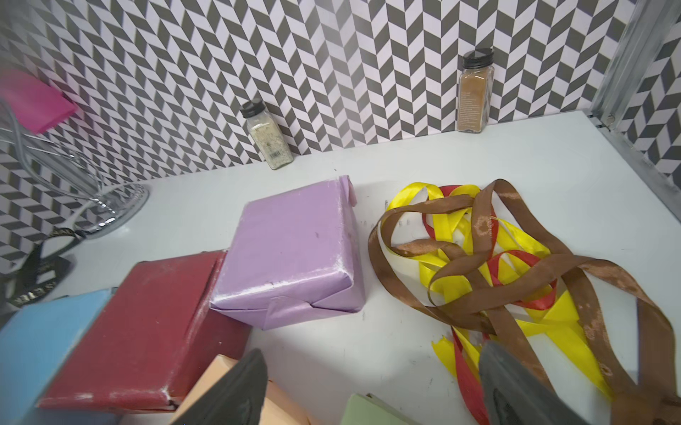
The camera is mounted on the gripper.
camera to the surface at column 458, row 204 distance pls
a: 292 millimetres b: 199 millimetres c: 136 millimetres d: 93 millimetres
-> a: 292 millimetres
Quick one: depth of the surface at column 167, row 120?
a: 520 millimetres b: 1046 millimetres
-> a: 520 millimetres
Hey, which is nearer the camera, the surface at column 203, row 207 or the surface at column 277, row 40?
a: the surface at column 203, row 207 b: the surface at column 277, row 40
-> b: the surface at column 277, row 40
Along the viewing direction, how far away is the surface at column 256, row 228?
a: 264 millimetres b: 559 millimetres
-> a: 264 millimetres
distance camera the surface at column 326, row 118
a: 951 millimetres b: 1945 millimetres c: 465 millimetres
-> c: 465 millimetres
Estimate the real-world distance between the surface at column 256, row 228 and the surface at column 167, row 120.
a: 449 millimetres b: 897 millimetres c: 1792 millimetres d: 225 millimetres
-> a: 449 millimetres
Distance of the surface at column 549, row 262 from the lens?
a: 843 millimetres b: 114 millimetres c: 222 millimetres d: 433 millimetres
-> c: 222 millimetres
